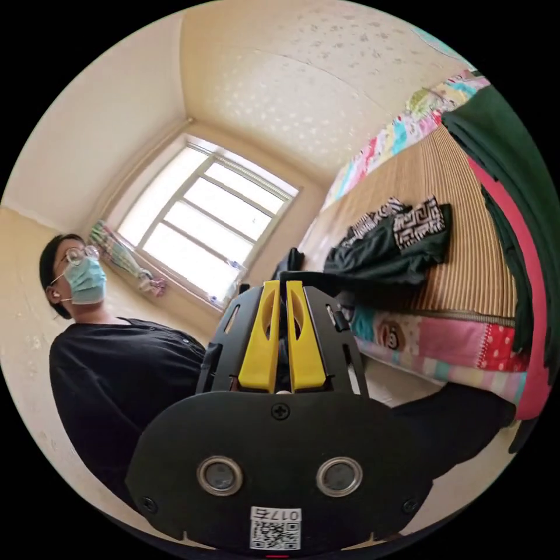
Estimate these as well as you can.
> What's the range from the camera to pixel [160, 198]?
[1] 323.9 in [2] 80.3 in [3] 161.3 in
[2] 80.3 in
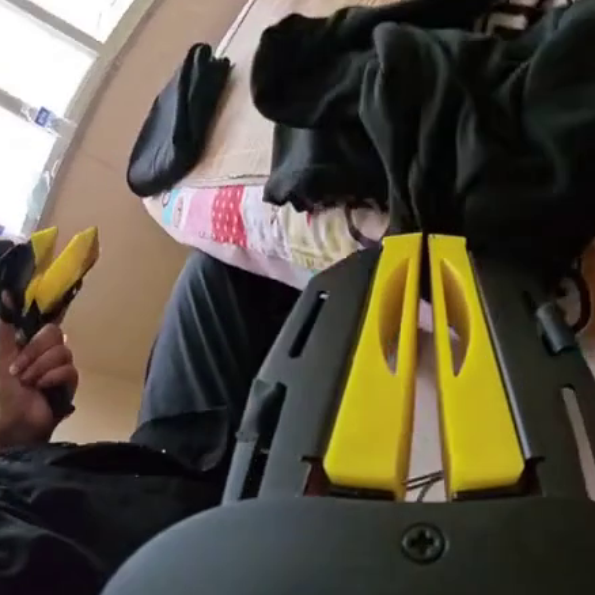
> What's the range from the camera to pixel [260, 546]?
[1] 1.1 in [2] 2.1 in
[2] 2.1 in
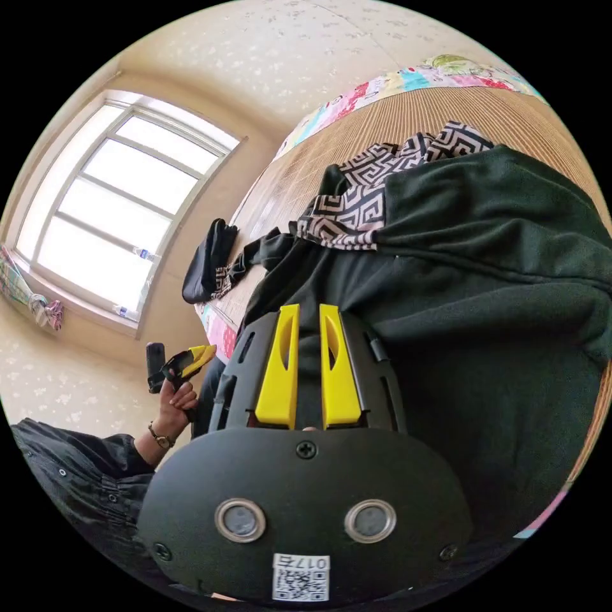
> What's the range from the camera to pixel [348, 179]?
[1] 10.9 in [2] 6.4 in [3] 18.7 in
[1] 10.9 in
